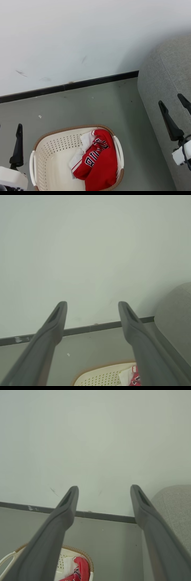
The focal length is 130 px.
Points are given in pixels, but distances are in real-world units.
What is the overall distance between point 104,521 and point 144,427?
50.1 cm

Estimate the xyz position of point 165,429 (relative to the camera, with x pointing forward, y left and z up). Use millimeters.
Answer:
(405, -222, 180)

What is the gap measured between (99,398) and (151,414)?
0.171 metres

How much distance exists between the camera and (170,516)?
0.305m

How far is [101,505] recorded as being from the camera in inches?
26.30

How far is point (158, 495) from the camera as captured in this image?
1.298 feet

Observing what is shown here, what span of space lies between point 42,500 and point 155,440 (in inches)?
25.30

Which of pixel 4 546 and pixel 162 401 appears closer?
pixel 162 401

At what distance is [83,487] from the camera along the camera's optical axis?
2.071 ft

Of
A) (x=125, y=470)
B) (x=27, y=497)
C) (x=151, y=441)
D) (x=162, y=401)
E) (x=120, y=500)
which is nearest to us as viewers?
(x=162, y=401)

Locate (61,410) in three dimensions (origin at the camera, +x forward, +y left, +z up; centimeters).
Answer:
(45.5, 12.0, 26.5)

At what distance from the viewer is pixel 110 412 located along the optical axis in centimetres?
41.9

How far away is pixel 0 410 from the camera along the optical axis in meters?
0.510

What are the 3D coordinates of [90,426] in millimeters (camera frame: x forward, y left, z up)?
(462, 18, 210)

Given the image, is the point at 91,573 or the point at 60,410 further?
the point at 60,410

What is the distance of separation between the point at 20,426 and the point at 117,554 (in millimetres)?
673

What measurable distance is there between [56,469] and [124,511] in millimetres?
387

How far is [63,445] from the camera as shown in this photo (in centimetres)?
53.0

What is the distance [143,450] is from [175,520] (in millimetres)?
266

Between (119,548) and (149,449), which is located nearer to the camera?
(149,449)

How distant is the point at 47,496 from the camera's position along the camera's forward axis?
729 millimetres

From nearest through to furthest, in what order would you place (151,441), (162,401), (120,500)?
(162,401), (151,441), (120,500)

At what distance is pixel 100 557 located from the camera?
1.825 ft
